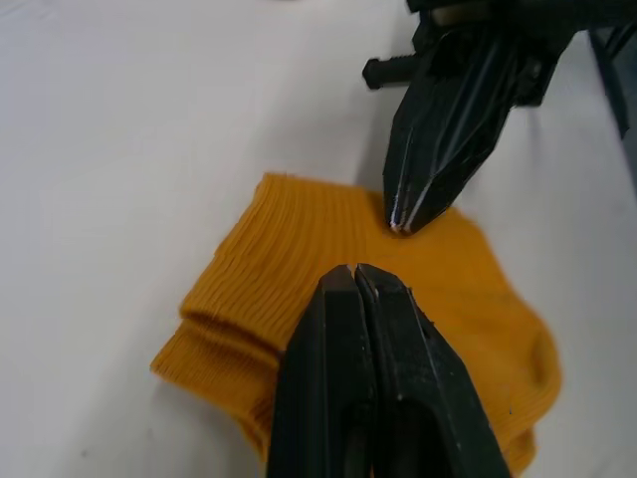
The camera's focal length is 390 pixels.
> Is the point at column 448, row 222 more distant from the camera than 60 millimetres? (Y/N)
Y
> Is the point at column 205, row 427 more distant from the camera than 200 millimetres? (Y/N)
N
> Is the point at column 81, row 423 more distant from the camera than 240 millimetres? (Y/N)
N
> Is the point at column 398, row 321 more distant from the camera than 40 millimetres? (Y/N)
Y
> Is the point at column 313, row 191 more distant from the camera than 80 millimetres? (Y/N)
Y
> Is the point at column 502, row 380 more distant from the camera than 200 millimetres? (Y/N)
N
